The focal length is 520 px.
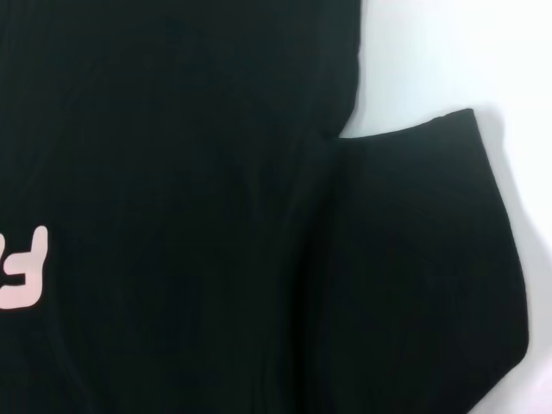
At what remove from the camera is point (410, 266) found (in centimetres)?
21.1

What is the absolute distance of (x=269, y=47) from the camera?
281 millimetres

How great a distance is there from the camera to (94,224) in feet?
0.955

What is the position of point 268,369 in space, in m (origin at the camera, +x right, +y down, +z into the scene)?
(-0.005, 0.068, 0.220)

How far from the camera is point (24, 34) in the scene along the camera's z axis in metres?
0.382

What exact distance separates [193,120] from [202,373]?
0.134m

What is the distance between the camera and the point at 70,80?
0.342 metres

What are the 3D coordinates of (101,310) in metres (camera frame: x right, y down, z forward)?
(-0.092, 0.052, 0.269)

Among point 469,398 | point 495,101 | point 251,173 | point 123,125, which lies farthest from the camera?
point 123,125

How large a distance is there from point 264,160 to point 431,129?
3.18 inches

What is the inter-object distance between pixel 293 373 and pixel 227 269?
2.27 inches

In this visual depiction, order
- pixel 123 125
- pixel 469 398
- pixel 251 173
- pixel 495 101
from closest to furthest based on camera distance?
pixel 469 398
pixel 495 101
pixel 251 173
pixel 123 125

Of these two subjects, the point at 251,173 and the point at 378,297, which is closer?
the point at 378,297

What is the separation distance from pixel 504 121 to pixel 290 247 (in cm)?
10.4

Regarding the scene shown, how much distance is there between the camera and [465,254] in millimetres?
203

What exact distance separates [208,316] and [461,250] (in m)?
0.115

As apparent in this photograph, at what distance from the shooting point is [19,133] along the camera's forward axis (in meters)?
0.346

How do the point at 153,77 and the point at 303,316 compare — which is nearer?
the point at 303,316

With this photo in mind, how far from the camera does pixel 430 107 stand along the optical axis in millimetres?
230

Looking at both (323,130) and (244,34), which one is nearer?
(323,130)

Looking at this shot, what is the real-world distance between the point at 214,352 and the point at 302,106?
0.408ft

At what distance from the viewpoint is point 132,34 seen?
1.085ft

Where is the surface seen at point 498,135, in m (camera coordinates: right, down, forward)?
(0.088, -0.030, 0.214)
